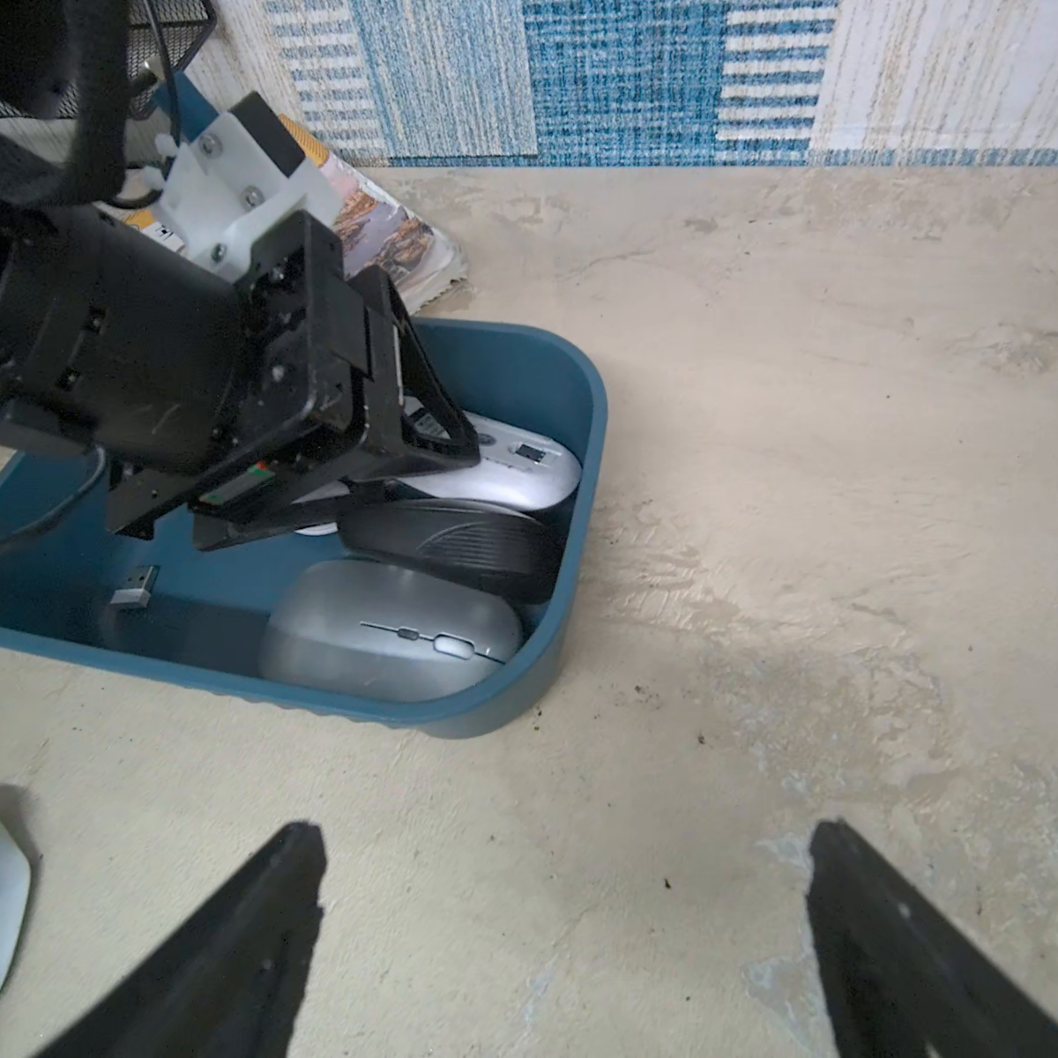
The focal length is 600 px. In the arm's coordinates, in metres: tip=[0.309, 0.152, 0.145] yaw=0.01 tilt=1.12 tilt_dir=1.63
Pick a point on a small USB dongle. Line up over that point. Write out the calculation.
Small USB dongle: at (136, 588)
Where the gripper would land: (604, 941)
Error right in the image ~ -0.217 m
Error up in the image ~ 0.128 m
Image right, in the arm's axes = (cos(yaw), sin(yaw)) = (cos(0.01), sin(0.01)) = (1.000, 0.010)
Image up, in the arm's axes = (-sin(yaw), cos(yaw)) = (-0.010, 1.000)
Move = error right * image right + error up * image up = -0.217 * (1.000, 0.010) + 0.128 * (-0.010, 1.000) = (-0.218, 0.126) m
Target = tip + move = (0.309, 0.152) + (-0.218, 0.126) = (0.091, 0.278) m
Length of the move = sqrt((-0.218)**2 + 0.126**2) = 0.252 m
Already lined up (within 0.02 m)? 0.252 >= 0.02, so no
